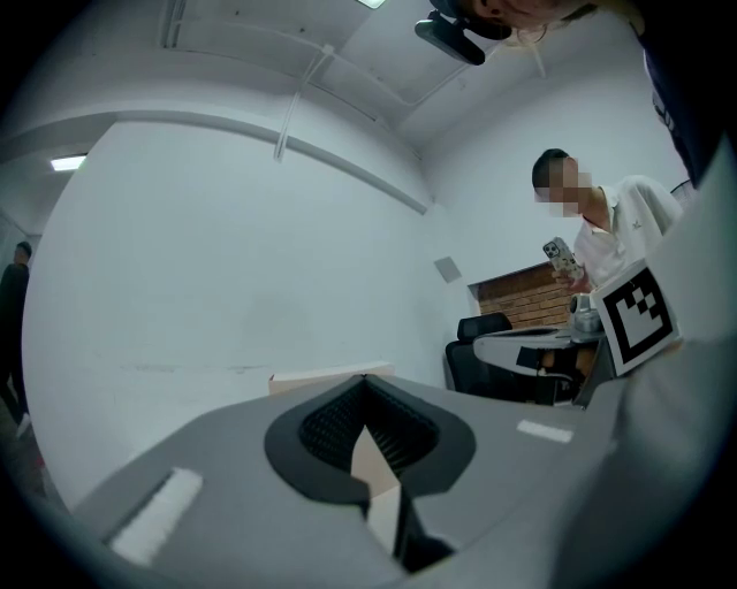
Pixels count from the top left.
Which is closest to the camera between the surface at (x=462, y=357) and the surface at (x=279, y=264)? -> The surface at (x=279, y=264)
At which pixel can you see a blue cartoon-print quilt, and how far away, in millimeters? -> Not visible
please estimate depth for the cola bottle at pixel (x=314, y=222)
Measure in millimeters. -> No cola bottle in view
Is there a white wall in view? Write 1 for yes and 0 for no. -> 1
